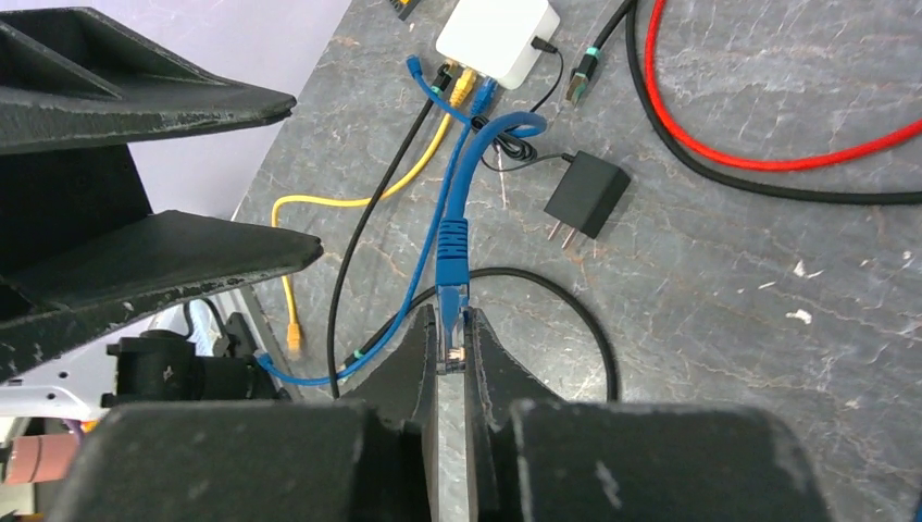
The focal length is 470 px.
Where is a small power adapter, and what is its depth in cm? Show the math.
Position in the image: (584, 200)
Opposite edges: (557, 188), (607, 217)
Apparent size = sqrt((607 - 557)^2 + (217 - 188)^2) = 58 px
Real size ≈ 3.9 cm
Distance from the camera = focal length * real size / apparent size = 470 * 3.9 / 58 = 31.6 cm
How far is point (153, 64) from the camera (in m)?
0.14
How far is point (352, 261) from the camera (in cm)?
48.9
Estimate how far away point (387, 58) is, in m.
0.52
